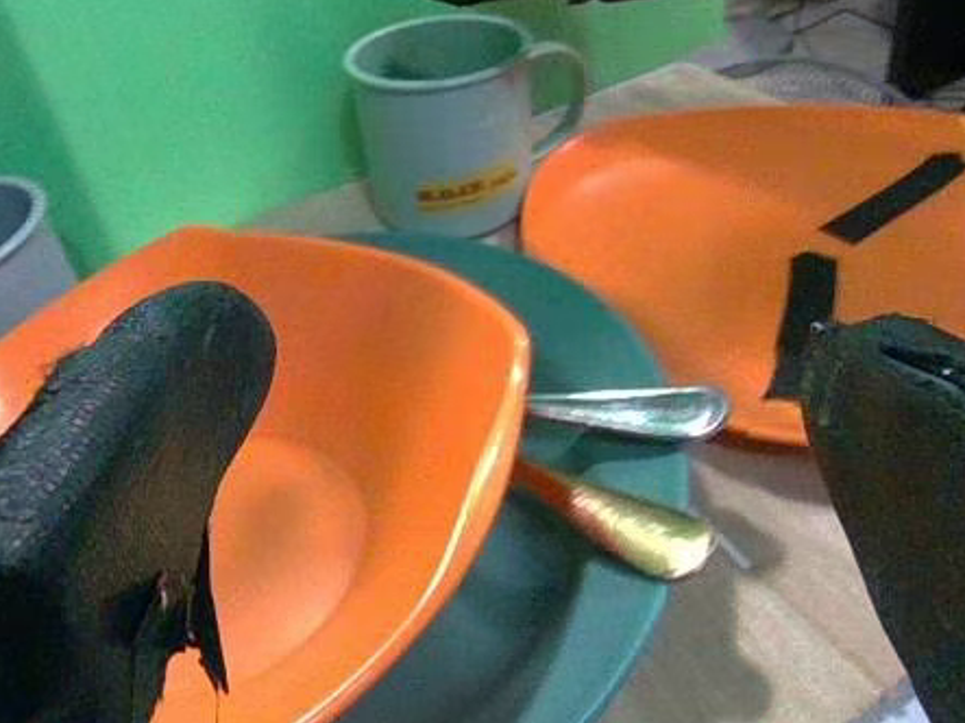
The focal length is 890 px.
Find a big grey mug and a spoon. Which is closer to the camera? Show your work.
Big grey mug: pixel (447, 86), depth ≈ 36.6 cm
Spoon: pixel (693, 412), depth ≈ 24.8 cm
Compare the depths: 24.8 < 36.6
Closer: spoon
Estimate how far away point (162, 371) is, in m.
0.075
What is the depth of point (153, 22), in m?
0.387
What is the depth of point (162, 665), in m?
0.077
